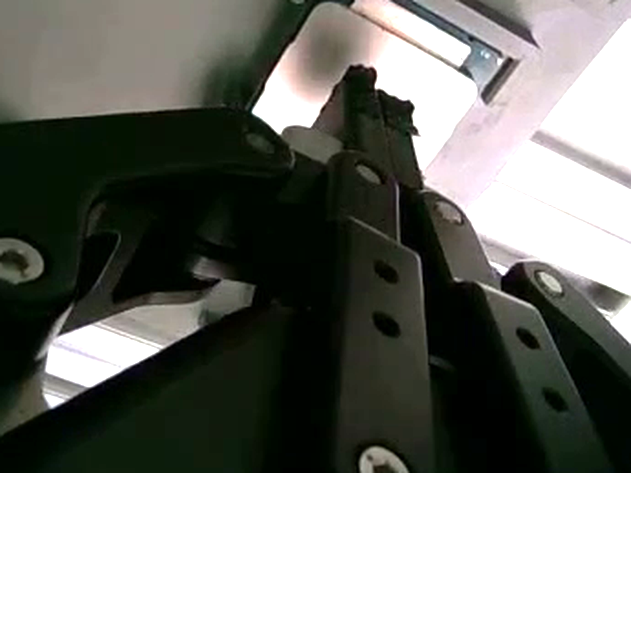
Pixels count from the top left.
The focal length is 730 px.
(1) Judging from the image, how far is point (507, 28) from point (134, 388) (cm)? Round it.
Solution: 12
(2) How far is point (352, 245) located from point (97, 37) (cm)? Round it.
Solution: 11
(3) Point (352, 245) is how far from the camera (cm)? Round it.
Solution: 9
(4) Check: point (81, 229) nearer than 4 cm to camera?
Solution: No
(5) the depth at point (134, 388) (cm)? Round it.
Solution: 7
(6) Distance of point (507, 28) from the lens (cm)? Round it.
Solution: 16
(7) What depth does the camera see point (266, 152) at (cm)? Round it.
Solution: 11
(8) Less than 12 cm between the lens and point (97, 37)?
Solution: No
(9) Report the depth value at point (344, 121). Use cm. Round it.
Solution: 15
